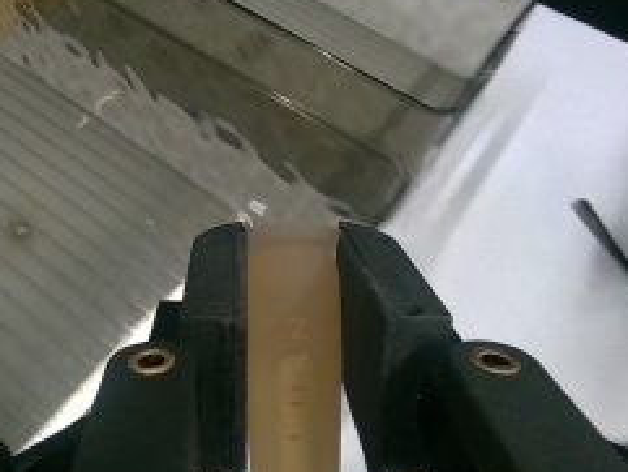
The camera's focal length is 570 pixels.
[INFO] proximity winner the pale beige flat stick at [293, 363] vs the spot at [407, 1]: pale beige flat stick at [293, 363]
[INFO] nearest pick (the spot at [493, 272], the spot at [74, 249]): spot at [74, 249]
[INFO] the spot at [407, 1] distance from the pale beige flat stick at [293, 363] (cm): 33.2
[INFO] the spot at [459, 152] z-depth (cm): 33.5
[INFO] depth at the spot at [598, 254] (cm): 31.2
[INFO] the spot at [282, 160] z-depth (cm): 23.4
